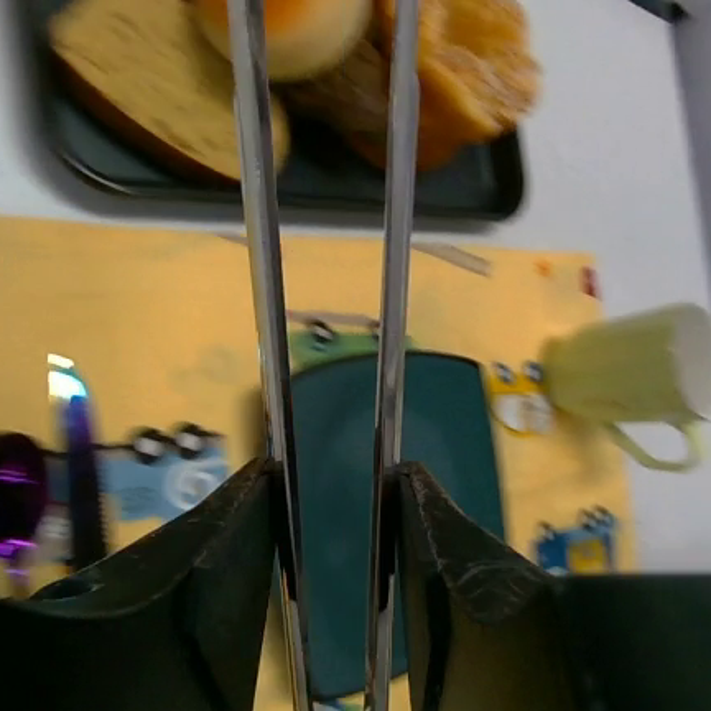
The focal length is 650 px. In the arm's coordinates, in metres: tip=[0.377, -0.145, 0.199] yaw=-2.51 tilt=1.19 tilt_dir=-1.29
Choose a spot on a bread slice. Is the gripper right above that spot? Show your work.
Bread slice: pixel (144, 69)
Going straight down, the gripper lands at: (79, 491)
Gap right in the picture ≈ 0.004 m
Gap up in the picture ≈ 0.193 m
Picture right, in the arm's axes = (cos(yaw), sin(yaw)) = (cos(-2.51), sin(-2.51)) = (-0.807, -0.590)
Picture up, in the arm's axes = (-sin(yaw), cos(yaw)) = (0.590, -0.807)
Move = gap right × picture right + gap up × picture up = 0.004 × (-0.807, -0.590) + 0.193 × (0.590, -0.807) = (0.111, -0.158) m
New position = tip + move = (0.377, -0.145) + (0.111, -0.158) = (0.488, -0.303) m
Distance to move = √(0.111² + (-0.158)²) = 0.193 m
Lined up (within 0.02 m)? 0.193 ≥ 0.02, so no
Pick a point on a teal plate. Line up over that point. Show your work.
Teal plate: pixel (446, 432)
Going straight down, the gripper lands at: (79, 491)
Gap right in the picture ≈ 0.214 m
Gap up in the picture ≈ 0.043 m
Picture right, in the arm's axes = (cos(yaw), sin(yaw)) = (cos(-2.51), sin(-2.51)) = (-0.807, -0.590)
Picture up, in the arm's axes = (-sin(yaw), cos(yaw)) = (0.590, -0.807)
Move = gap right × picture right + gap up × picture up = 0.214 × (-0.807, -0.590) + 0.043 × (0.590, -0.807) = (-0.147, -0.161) m
New position = tip + move = (0.377, -0.145) + (-0.147, -0.161) = (0.230, -0.306) m
Distance to move = √((-0.147)² + (-0.161)²) = 0.218 m
Already lined up (within 0.02 m)? 0.218 ≥ 0.02, so no
